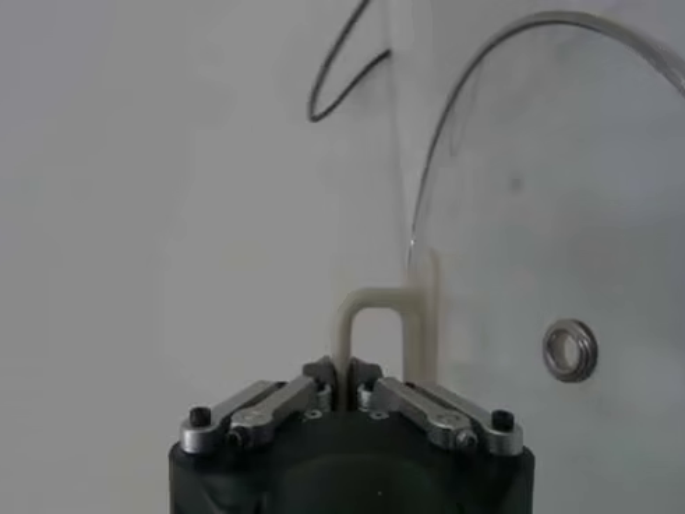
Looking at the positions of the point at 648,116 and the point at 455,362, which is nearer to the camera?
the point at 648,116

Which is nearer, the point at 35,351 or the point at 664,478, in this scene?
the point at 664,478

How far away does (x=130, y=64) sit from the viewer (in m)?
0.537

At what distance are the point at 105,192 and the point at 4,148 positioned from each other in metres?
0.129

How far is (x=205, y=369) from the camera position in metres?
0.541

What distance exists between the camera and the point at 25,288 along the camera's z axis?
20.66 inches

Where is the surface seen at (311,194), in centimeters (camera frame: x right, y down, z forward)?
(-3.9, -7.6, 56.4)

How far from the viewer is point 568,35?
25.8 centimetres

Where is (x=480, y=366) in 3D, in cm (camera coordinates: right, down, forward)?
(11.7, 9.3, 39.8)

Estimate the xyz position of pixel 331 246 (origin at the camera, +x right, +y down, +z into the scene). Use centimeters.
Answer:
(-1.5, -1.3, 56.5)

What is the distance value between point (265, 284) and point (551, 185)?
359mm

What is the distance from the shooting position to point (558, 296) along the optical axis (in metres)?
0.281

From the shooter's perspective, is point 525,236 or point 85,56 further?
point 85,56

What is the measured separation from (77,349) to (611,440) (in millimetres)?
541

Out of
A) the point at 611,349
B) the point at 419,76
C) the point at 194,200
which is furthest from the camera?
the point at 194,200

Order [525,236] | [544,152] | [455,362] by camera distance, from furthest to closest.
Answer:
[455,362] > [525,236] > [544,152]

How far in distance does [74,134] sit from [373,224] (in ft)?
1.232

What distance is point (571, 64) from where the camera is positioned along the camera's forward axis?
0.834 feet

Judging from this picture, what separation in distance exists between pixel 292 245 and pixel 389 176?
0.148 metres

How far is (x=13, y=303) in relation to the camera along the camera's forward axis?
52.3 cm

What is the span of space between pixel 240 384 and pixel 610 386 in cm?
41.2

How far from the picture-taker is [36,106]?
1.710ft

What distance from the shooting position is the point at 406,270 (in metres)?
0.575
